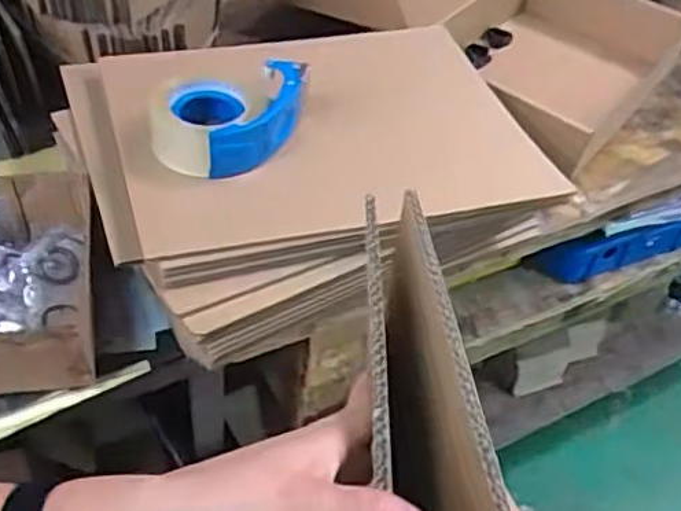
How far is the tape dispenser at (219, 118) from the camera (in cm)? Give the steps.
Opposite edges: (151, 140), (302, 103)
Actual size ≈ 16.0 cm
Size in the image = √((302 - 151)² + (140 - 103)²) = 155 px
Focal length ≈ 780 px
Depth = focal length · actual size / size in the image = 780 · 16.0 / 155 = 80.5 cm
